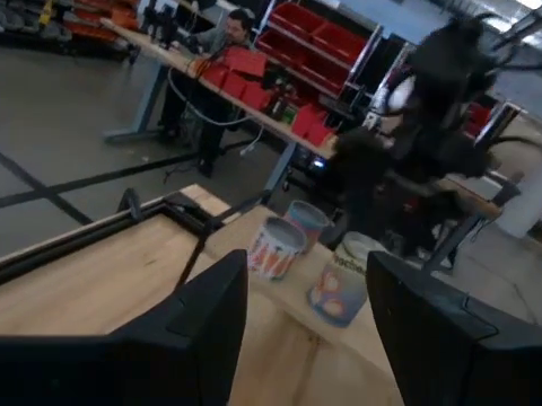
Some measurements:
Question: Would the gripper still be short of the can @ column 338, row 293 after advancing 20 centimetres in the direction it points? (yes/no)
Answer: Yes.

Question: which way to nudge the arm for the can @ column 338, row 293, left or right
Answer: To bring the tool in line with the can @ column 338, row 293, nudge it right.

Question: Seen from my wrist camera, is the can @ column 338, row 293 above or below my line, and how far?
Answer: The TCP, moving up or down in the tool frame to center on the can @ column 338, row 293, needs to go 18.1 centimetres down.

